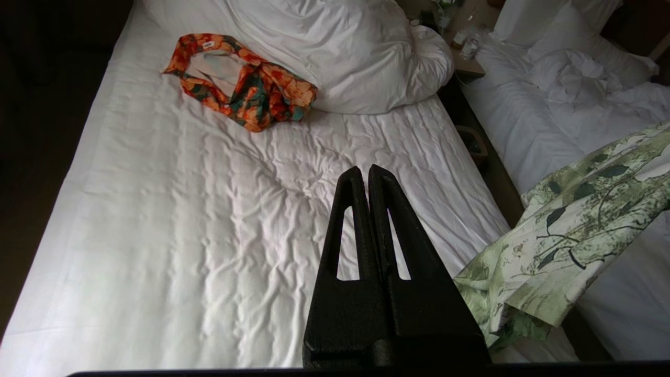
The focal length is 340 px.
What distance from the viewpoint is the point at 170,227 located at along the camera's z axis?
0.723 metres

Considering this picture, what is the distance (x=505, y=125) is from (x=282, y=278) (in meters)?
1.465

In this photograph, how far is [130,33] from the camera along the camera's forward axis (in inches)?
43.11

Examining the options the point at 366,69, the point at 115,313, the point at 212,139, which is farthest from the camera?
the point at 366,69

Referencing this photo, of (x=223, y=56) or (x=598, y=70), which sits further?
(x=598, y=70)

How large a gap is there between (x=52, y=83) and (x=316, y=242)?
1719mm

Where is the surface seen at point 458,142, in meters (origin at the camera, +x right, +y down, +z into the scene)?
(0.453, -0.184, 1.232)

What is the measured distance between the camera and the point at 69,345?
54.4cm

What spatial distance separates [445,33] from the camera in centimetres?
204.3

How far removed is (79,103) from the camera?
1.615 m

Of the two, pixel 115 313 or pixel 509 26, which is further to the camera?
pixel 509 26

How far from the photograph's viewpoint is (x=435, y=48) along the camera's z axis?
1.387 meters

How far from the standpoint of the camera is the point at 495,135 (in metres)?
1.746

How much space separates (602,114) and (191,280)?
1.671 meters

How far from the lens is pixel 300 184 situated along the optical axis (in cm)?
91.5

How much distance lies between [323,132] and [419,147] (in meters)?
0.334

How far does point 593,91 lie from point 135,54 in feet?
6.266

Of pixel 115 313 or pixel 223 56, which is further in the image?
pixel 223 56

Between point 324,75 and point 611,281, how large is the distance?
1.258 meters

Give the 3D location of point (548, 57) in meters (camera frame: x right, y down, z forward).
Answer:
(1.071, -0.679, 1.670)

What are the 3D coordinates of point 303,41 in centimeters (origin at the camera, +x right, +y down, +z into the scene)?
(-9.7, -46.0, 101.5)

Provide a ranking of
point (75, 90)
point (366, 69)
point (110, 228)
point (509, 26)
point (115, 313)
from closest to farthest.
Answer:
1. point (115, 313)
2. point (110, 228)
3. point (366, 69)
4. point (75, 90)
5. point (509, 26)

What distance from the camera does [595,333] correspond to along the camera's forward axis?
1.258m
